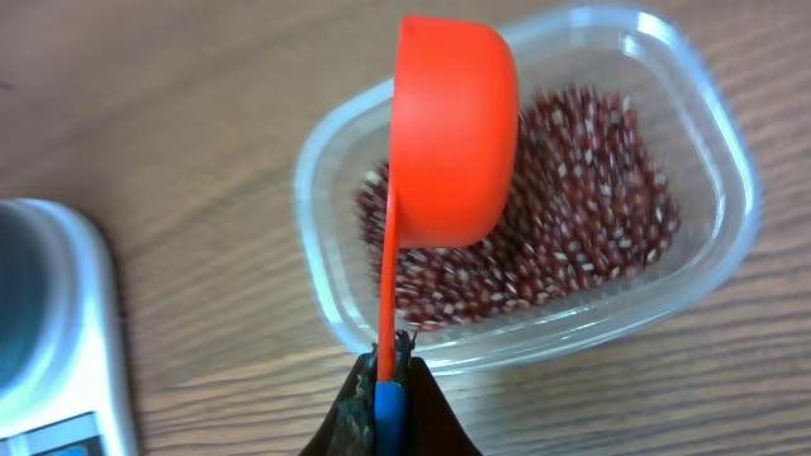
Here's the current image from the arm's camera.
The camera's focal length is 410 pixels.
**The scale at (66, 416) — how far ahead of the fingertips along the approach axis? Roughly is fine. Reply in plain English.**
Roughly 11 cm.

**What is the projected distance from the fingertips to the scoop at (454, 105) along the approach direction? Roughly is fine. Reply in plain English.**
2 cm more.

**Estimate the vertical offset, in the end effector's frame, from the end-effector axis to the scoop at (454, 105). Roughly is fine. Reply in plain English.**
For the arm to point straight at the scoop at (454, 105), its up/down shift in the gripper's own frame is 6 cm up.

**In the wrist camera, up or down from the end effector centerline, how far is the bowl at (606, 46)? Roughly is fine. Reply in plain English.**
Around 7 cm up, I think.

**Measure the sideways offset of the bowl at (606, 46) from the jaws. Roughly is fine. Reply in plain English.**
8 cm to the right, approximately.

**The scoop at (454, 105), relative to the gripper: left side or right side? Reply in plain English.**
I'm going with right.

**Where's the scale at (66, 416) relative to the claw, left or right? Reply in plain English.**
From what I can see, left.

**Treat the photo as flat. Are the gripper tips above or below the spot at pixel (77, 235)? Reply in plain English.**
The gripper tips appear below the spot at pixel (77, 235) in the photo.

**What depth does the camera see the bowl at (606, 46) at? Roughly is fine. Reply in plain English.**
Approximately 16 cm.

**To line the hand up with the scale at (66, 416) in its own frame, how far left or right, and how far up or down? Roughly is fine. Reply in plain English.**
It's 21 cm to the left and 14 cm down.

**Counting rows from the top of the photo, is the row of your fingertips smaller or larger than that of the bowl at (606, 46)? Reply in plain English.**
The row number is larger for the fingertips.

